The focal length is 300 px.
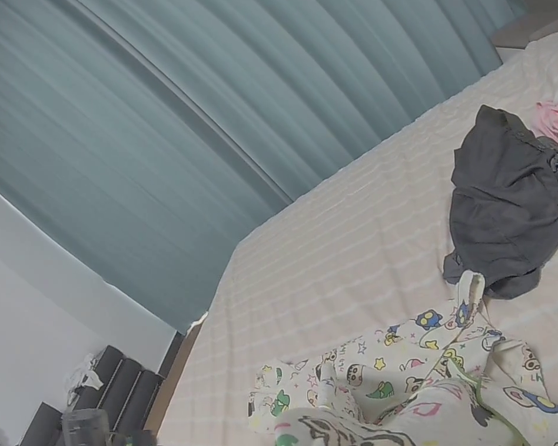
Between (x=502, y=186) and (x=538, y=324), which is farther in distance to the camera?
(x=502, y=186)

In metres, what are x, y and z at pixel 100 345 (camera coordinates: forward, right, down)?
(2.096, -1.451, 0.917)

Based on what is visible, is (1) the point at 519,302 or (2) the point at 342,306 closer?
(1) the point at 519,302

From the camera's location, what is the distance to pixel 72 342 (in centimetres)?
195.2

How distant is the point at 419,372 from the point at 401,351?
0.058 m

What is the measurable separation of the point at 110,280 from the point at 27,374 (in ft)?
3.337

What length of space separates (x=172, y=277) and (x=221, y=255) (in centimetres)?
50.9

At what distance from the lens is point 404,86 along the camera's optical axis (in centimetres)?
139.8

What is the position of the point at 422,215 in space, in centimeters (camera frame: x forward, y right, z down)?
(69.6, 34.0, -2.9)

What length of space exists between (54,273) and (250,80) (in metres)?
2.047

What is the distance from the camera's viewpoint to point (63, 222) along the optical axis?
212.4 cm

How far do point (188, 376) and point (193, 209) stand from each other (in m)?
1.176

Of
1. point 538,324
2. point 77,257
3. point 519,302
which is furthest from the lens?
point 77,257

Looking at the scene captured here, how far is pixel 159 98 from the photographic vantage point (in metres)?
1.582

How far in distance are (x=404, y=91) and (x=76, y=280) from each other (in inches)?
103.33

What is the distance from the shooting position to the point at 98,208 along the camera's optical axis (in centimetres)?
202.8

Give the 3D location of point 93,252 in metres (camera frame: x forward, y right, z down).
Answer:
(2.245, -1.498, 0.177)

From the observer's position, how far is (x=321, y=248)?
0.949 metres

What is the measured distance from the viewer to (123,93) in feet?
5.205

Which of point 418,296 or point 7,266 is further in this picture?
point 7,266

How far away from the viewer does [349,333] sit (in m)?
0.577

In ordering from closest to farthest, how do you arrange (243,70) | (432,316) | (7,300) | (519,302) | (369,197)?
(519,302) → (432,316) → (369,197) → (243,70) → (7,300)

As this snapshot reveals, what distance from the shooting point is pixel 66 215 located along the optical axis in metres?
2.089
